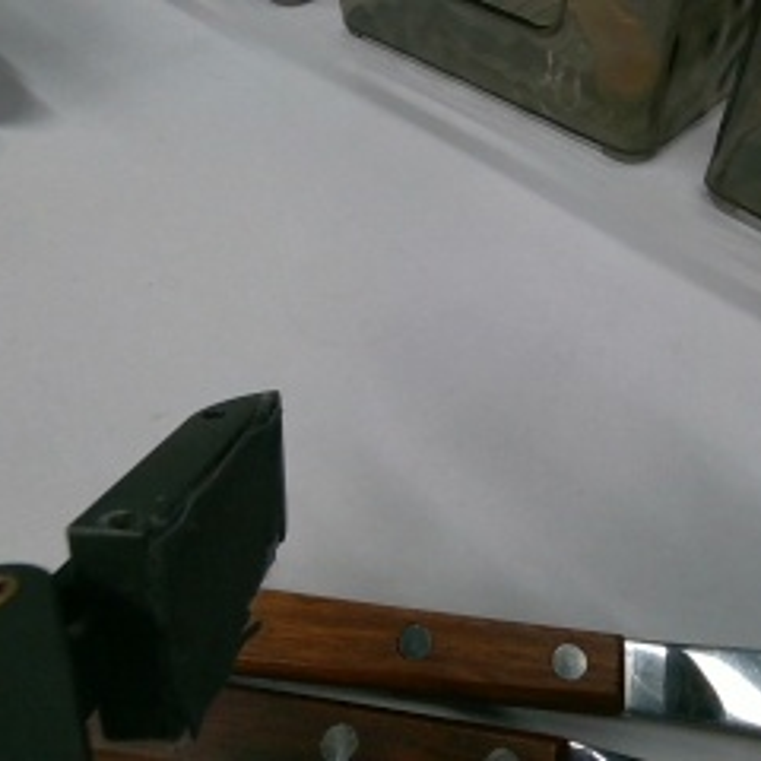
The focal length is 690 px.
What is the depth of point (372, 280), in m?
0.190
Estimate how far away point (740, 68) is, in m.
0.177
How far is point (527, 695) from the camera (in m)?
0.117
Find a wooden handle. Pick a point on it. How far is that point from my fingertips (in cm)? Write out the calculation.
Where the fingertips would meet: at (520, 421), depth ≈ 11.2 cm
Wooden handle: at (340, 642), depth ≈ 12.0 cm
Ahead = object depth - fingertip depth = 12.0 - 11.2 = 0.8 cm
Right of the fingertips ≈ -3.1 cm
Down from the fingertips ≈ 3.9 cm
Distance = √(ahead² + right² + down²) = √(0.8² + (-3.1)² + 3.9²) = 5.0 cm
